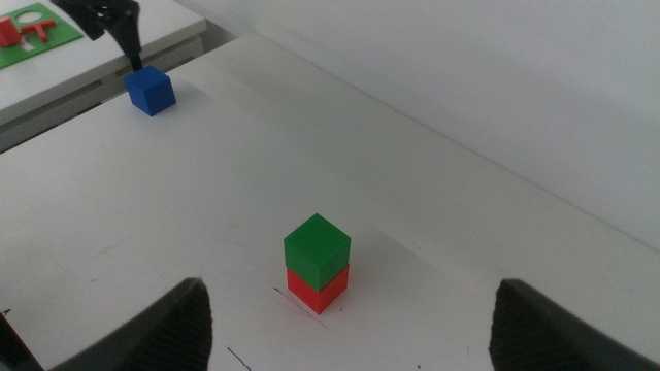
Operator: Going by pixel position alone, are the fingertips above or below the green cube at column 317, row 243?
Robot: below
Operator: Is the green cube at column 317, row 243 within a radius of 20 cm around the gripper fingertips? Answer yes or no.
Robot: no
